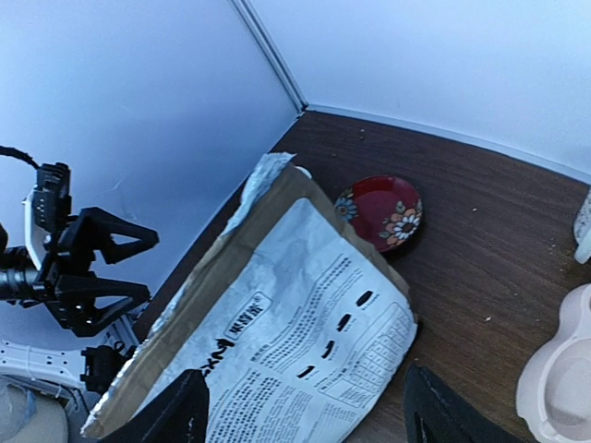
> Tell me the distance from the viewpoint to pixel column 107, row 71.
About 0.479 meters
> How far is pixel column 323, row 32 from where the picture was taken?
About 0.574 meters
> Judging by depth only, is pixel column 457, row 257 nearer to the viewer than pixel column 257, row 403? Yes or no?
No
